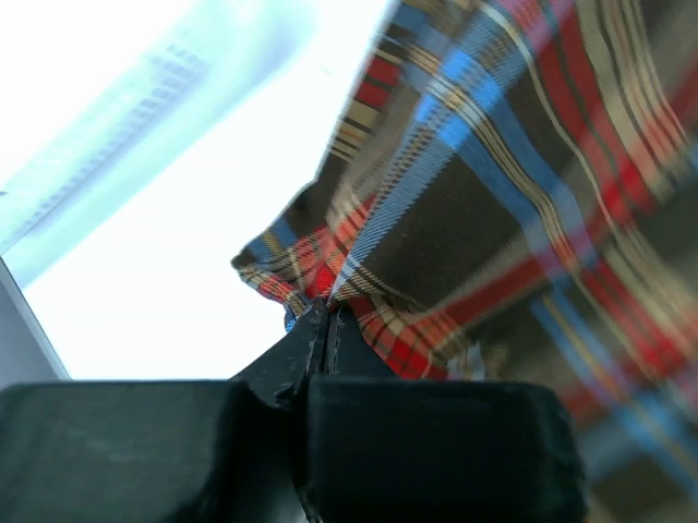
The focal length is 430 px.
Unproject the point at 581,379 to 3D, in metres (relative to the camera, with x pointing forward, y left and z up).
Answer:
(0.259, -0.142, -0.070)

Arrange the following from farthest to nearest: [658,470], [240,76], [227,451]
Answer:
[240,76] → [658,470] → [227,451]

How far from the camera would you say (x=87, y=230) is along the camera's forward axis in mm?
329

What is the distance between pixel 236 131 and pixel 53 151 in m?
0.117

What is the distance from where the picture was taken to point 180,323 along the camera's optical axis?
313 millimetres

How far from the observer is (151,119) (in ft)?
1.008

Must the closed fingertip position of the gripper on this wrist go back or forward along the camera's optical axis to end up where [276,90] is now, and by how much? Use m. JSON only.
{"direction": "forward", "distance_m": 0.145}

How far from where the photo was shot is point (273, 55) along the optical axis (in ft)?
0.967

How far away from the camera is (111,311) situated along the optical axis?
326mm

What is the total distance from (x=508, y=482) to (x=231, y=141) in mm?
307

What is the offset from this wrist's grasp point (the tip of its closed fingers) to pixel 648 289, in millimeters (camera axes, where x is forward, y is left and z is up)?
(98, -181, 3)

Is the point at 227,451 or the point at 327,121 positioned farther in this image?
the point at 327,121

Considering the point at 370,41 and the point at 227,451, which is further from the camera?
the point at 370,41

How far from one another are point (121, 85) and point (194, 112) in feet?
0.170

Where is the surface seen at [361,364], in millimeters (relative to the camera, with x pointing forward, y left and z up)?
(89, -3, -21)

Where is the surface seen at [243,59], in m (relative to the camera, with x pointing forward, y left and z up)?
(0.300, 0.074, 0.145)

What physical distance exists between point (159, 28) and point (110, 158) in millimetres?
106

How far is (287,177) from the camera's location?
29.4cm

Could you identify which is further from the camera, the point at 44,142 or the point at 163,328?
the point at 163,328

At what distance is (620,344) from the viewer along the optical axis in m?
0.255

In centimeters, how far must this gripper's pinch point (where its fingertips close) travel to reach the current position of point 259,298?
16.1

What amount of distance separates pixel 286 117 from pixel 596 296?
22.9 centimetres

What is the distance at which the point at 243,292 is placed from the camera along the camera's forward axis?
0.303 m

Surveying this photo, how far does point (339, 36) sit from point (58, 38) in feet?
0.603

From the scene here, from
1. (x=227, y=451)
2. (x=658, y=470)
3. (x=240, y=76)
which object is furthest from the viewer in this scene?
(x=240, y=76)

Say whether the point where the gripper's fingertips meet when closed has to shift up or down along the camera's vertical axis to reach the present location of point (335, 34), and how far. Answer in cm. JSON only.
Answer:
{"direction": "up", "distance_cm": 17.2}

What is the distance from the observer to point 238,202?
302mm
